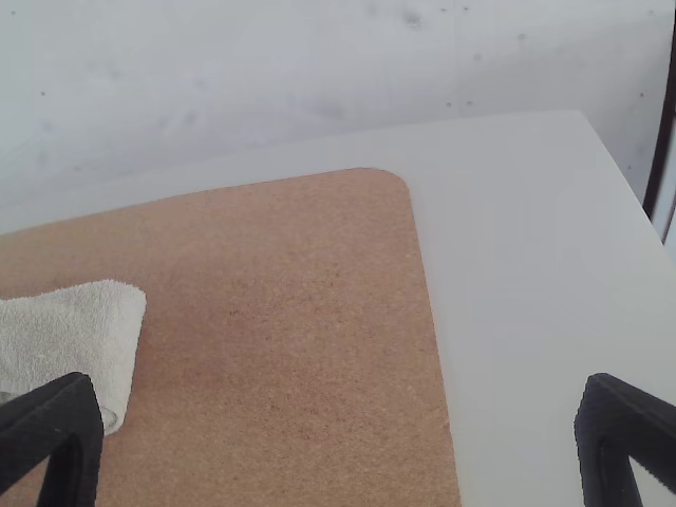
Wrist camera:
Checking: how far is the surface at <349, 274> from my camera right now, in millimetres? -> It's about 380 millimetres away.
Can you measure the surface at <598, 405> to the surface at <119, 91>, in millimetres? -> approx 804 millimetres
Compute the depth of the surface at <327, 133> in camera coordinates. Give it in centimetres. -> I'd estimate 83.3 centimetres.
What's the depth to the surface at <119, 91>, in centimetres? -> About 74.9 centimetres from the camera.
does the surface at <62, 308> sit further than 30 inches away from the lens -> no
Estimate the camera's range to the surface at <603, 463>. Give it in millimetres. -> I'd say 87 millimetres.
